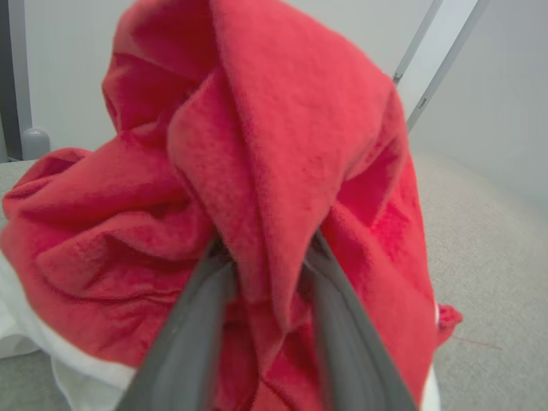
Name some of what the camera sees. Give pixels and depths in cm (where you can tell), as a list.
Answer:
- clothing [250, 142]
- grey seat [506, 256]: 31.9 cm

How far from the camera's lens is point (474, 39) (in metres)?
0.837

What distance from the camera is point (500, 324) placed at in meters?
0.217

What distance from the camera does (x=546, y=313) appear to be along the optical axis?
0.834ft

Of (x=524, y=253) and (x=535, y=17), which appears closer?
(x=524, y=253)

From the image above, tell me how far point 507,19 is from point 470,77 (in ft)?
0.567

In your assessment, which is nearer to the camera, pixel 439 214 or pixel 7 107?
pixel 439 214

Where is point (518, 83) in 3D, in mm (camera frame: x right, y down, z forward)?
(697, -348, 769)

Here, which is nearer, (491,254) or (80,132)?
(491,254)

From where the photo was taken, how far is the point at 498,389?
16.5 centimetres

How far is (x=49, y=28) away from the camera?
0.380m

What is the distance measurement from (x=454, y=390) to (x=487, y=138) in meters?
0.953

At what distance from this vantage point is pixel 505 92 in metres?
0.800

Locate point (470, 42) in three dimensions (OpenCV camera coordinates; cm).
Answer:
(61.3, -50.8, 84.5)

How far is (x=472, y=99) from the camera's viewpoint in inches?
34.35

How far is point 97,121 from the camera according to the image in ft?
1.639

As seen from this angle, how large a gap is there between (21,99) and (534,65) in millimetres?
1166

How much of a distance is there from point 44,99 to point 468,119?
1109 millimetres
